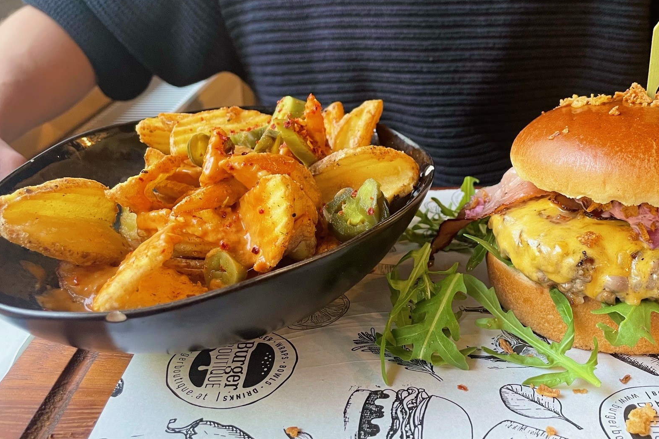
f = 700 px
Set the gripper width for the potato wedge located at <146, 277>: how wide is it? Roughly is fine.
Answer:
Looks like 2 cm.
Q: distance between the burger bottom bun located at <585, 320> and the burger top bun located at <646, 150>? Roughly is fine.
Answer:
It comes to 8 cm.
